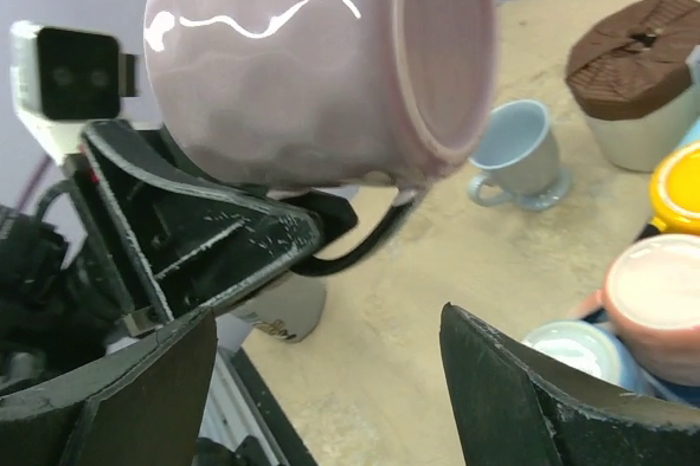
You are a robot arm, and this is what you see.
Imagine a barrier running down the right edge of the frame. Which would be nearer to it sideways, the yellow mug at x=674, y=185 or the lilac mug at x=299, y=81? the yellow mug
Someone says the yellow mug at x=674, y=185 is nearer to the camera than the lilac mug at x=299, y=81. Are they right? no
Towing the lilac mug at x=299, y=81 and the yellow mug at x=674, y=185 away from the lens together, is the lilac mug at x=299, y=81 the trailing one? yes
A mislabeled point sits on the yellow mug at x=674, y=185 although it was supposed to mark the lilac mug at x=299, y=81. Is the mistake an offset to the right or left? right
